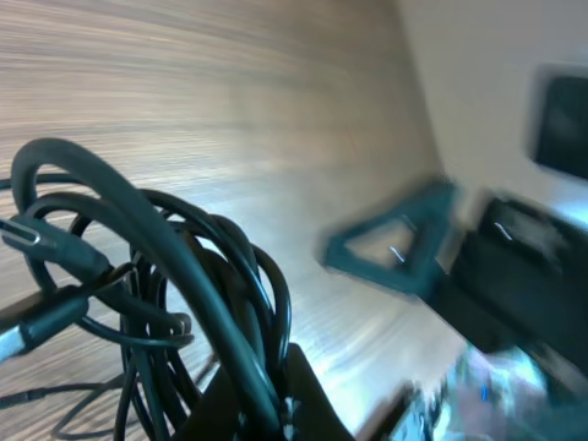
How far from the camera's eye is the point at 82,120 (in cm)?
28.6

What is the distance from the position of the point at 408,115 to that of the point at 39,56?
0.640m

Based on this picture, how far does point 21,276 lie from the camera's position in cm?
23.9

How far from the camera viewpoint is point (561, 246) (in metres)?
0.170

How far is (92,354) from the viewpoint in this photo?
10.34 inches

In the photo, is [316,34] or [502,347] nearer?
[502,347]

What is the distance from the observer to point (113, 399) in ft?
0.880

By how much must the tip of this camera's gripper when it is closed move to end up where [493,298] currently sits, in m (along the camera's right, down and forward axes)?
(0.099, 0.002, 0.094)

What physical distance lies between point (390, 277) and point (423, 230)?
28 millimetres

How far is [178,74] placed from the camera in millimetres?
363

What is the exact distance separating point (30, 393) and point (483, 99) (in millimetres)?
848

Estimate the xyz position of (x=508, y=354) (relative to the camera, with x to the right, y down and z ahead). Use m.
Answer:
(0.094, 0.059, 0.180)

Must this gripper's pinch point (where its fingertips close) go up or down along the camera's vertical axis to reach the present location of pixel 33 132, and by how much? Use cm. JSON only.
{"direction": "up", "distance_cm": 9.4}

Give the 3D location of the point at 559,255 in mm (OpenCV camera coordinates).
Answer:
(110, 15, 171)

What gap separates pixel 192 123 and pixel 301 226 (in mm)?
172

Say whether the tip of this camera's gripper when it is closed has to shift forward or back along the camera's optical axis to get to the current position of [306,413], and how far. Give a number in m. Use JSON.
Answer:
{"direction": "back", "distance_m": 0.033}

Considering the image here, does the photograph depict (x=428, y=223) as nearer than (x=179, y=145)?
Yes

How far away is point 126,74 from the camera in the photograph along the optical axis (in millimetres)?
322

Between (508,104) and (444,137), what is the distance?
131 millimetres

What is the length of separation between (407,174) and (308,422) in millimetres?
691

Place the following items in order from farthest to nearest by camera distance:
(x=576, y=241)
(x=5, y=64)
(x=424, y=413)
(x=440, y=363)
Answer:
1. (x=440, y=363)
2. (x=424, y=413)
3. (x=5, y=64)
4. (x=576, y=241)

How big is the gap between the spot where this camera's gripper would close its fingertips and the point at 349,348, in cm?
42.4

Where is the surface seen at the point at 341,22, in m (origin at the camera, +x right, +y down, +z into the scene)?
(0.073, -0.312, 0.631)

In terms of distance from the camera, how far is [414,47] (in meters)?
0.848

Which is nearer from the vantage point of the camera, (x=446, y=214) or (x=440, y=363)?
(x=446, y=214)

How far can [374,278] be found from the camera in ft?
0.654

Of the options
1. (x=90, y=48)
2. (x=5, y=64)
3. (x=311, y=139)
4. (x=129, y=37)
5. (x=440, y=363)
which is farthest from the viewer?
(x=440, y=363)
